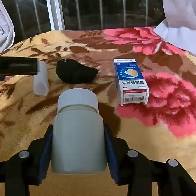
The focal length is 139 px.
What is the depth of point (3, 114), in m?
0.251
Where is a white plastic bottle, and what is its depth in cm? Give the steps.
Location: (77, 129)
Edge pixels: (52, 132), (104, 130)
Size in pixels = sqrt((104 - 52)^2 + (132 - 130)^2) = 52 px
Real size ≈ 3.9 cm
Depth = focal length * real size / size in pixels = 139 * 3.9 / 52 = 10.4 cm
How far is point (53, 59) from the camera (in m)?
0.397
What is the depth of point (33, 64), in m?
0.168
